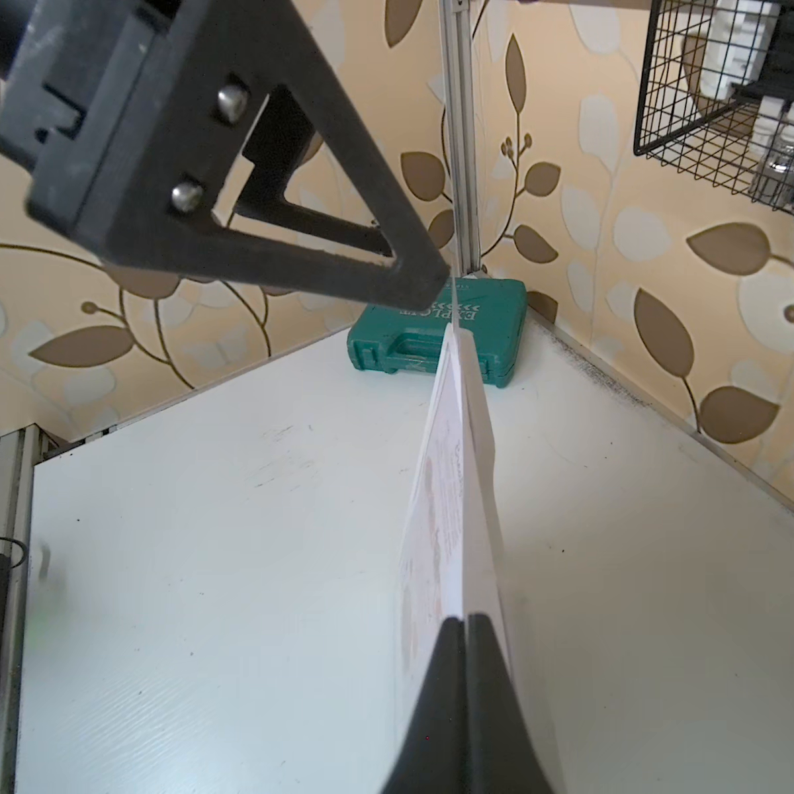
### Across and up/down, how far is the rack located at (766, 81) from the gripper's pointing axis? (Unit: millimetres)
Right by 154 millimetres; up by 118 millimetres.

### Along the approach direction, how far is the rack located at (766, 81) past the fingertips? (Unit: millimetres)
208 millimetres.

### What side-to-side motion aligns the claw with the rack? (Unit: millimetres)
Right by 154 millimetres.

